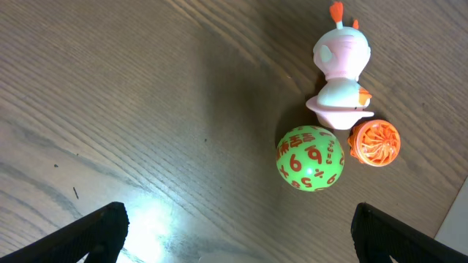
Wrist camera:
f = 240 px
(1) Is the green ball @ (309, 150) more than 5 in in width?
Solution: No
